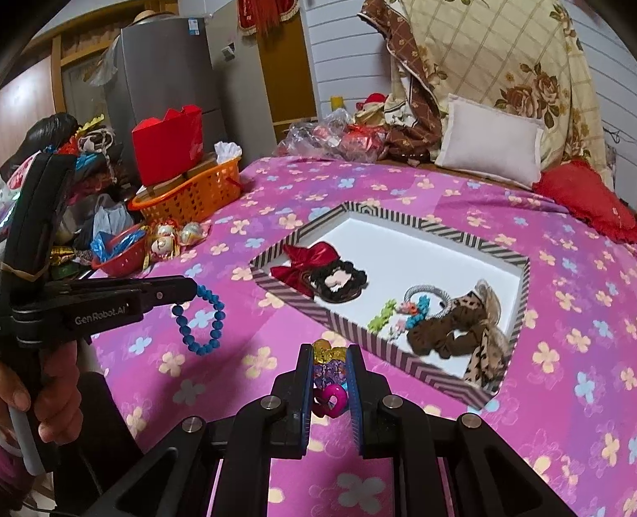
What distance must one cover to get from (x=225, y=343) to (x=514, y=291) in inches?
14.85

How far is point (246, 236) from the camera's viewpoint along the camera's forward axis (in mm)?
491

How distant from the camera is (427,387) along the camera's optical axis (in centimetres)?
19.8

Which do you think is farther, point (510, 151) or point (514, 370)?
point (510, 151)

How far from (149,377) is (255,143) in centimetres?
167.3

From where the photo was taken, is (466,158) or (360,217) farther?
(466,158)

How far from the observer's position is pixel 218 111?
4.132 feet

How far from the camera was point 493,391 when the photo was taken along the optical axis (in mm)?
153

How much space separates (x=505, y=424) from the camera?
0.476ft

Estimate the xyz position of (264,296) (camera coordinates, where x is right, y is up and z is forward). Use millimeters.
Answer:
(-72, -51, 337)

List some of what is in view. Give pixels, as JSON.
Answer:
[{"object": "blue bead bracelet", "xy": [199, 320]}, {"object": "multicoloured bead bracelet", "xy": [328, 374]}]

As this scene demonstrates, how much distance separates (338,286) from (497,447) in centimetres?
28.9

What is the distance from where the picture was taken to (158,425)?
0.625ft

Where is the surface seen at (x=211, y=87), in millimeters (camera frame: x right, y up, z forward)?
(-630, 1045, 1187)

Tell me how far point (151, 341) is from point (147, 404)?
104mm

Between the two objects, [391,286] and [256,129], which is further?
[256,129]

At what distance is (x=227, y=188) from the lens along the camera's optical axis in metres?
0.649

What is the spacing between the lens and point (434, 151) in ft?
2.767
